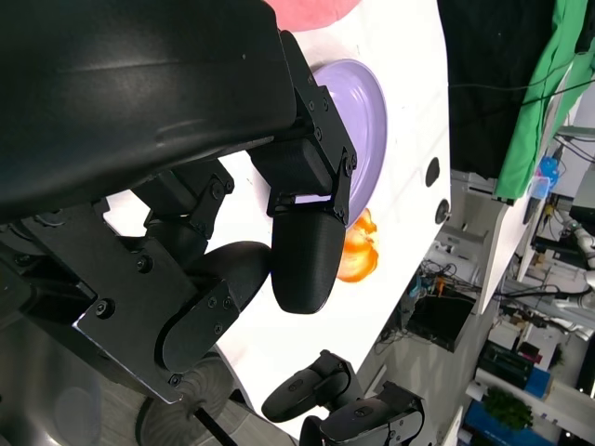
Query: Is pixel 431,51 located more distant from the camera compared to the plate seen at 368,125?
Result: yep
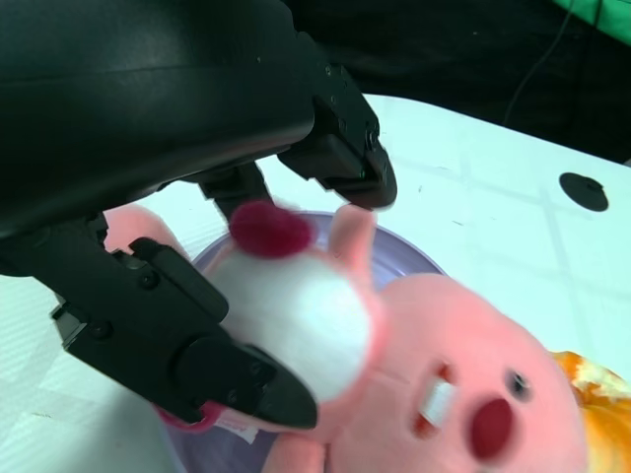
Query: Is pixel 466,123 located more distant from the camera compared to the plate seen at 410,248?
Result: yep
